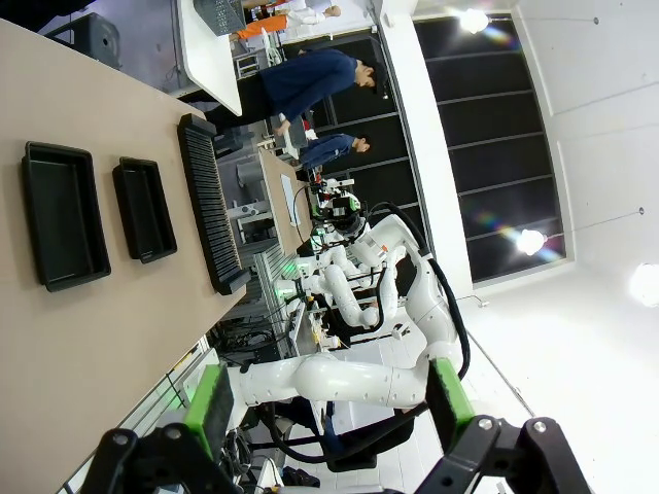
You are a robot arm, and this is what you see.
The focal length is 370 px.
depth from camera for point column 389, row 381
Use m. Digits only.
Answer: 0.94
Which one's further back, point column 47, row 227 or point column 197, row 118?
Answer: point column 197, row 118
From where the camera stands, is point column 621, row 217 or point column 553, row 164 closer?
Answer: point column 621, row 217
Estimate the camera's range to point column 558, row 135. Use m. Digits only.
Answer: 5.09
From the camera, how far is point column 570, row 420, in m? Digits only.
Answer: 2.67
